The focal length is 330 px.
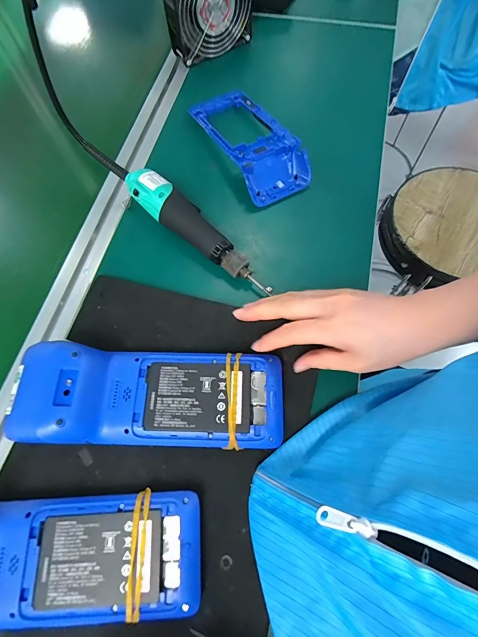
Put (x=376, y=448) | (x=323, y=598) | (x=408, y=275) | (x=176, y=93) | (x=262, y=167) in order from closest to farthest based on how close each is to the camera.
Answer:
1. (x=323, y=598)
2. (x=376, y=448)
3. (x=262, y=167)
4. (x=176, y=93)
5. (x=408, y=275)

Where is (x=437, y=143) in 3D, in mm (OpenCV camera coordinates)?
(803, -708, 1344)

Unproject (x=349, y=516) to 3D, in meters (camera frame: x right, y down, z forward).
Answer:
(0.063, 0.113, 0.189)

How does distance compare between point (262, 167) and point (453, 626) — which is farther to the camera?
point (262, 167)

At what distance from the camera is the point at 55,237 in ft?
3.101

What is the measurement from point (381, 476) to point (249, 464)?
0.377ft

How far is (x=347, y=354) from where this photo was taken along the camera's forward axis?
26.9 centimetres

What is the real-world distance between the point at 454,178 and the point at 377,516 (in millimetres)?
763

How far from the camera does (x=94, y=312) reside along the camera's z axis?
13.45 inches

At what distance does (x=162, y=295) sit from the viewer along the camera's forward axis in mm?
352

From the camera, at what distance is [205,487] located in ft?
0.926

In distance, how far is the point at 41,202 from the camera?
95.6 cm

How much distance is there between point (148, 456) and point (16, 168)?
94.4cm

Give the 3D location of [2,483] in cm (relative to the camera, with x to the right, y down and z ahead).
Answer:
(-20.6, 14.3, 28.9)

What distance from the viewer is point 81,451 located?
0.970 ft

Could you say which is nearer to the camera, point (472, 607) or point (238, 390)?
point (472, 607)

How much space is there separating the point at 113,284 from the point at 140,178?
0.120m

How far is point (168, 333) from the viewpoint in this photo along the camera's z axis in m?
0.334

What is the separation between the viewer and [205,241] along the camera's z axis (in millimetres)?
360

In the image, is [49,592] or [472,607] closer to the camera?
[472,607]

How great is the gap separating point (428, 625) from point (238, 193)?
40.2 cm

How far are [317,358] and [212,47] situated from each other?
0.473m

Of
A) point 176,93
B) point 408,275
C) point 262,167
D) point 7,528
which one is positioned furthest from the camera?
point 408,275
